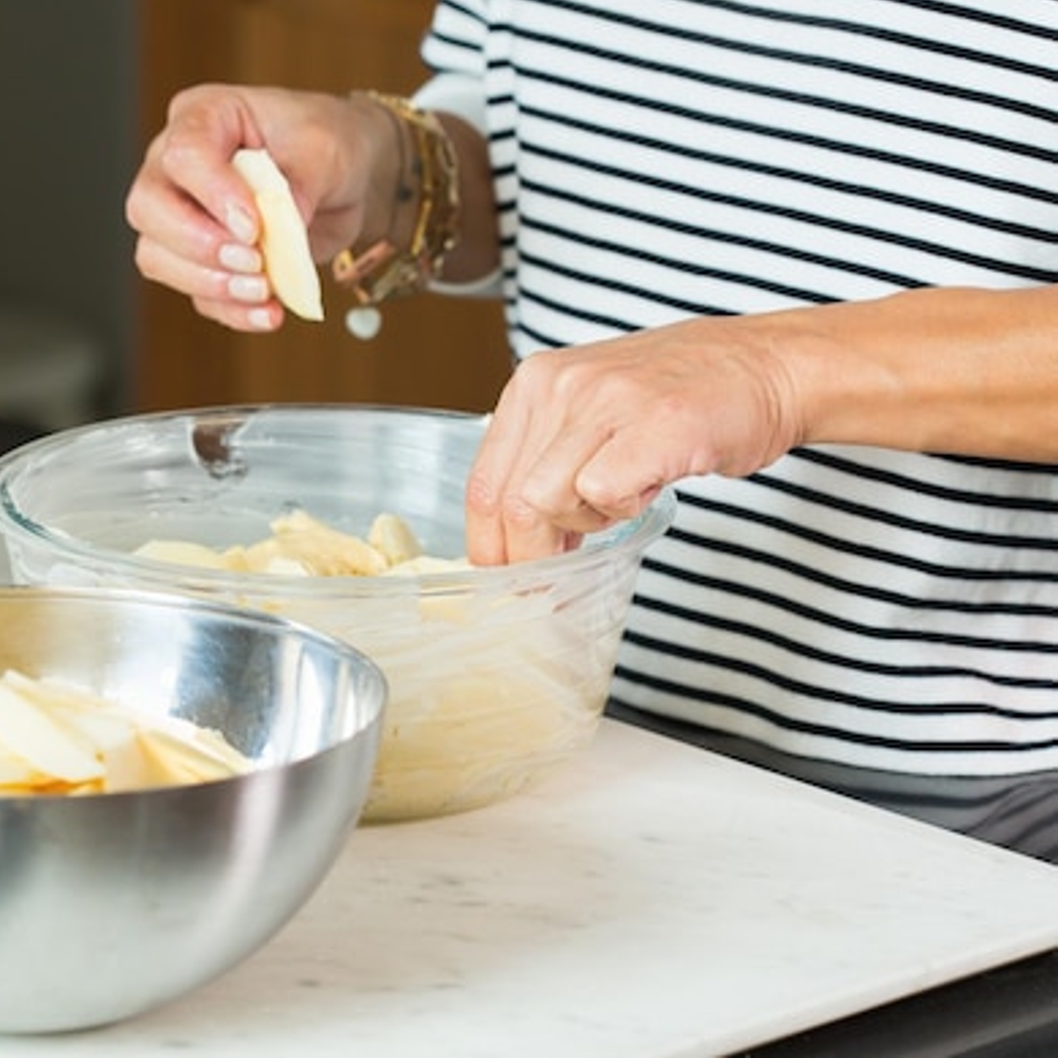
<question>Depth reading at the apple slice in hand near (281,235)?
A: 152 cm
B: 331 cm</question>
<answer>A</answer>
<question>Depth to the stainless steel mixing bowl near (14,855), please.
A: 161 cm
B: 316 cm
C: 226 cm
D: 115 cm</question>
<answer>D</answer>
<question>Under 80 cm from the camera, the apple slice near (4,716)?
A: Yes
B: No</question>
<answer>B</answer>
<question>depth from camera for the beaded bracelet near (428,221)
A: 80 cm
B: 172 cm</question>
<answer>B</answer>
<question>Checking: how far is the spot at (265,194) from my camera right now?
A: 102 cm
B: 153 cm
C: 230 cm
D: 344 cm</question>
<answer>B</answer>
